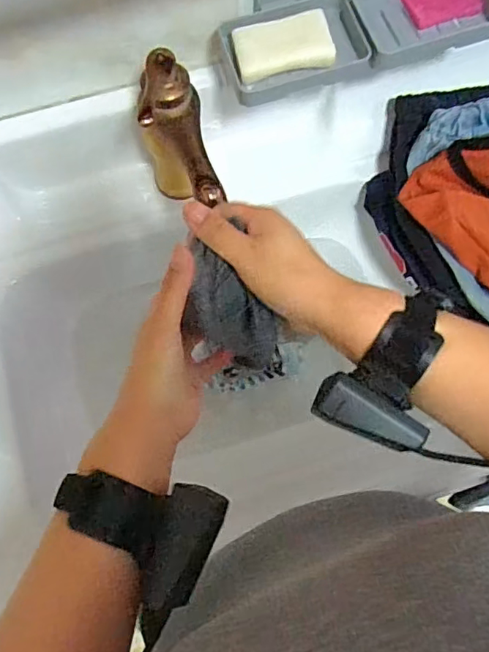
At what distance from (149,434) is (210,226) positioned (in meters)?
0.145

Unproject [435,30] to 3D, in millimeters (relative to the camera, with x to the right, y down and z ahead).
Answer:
(188, -291, 514)

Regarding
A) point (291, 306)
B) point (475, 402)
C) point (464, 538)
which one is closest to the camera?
point (464, 538)

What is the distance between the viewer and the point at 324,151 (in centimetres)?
65.1

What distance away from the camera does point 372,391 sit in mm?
342

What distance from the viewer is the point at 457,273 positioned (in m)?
0.542

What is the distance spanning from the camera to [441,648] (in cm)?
19.2

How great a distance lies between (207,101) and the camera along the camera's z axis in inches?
22.96

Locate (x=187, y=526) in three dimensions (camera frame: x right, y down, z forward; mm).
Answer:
(-34, 121, 320)

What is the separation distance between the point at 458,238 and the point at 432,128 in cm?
13.8

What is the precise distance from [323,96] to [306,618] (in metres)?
0.574

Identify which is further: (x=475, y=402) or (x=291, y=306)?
(x=291, y=306)

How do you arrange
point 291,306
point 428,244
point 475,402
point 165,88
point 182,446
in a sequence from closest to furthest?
1. point 475,402
2. point 291,306
3. point 165,88
4. point 428,244
5. point 182,446

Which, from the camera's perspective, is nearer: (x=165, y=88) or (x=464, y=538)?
(x=464, y=538)

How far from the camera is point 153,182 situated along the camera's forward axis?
616mm

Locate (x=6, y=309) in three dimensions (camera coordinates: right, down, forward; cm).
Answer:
(-26.0, -1.8, 57.1)

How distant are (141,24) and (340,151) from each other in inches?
10.71

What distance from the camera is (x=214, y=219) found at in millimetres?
363

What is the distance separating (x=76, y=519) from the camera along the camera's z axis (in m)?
0.314

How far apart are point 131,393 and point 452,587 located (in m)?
0.208

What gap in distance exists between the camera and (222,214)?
15.22 inches

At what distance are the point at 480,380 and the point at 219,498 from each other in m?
0.172

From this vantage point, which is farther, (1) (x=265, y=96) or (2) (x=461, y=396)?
(1) (x=265, y=96)
